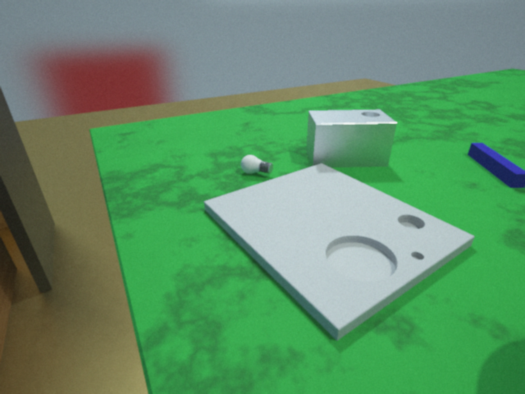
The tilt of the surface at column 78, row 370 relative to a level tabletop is 0°.
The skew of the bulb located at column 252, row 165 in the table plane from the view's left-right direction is 26°.
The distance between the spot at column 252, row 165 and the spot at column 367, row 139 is 13 cm.
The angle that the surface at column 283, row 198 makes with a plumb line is 90°.
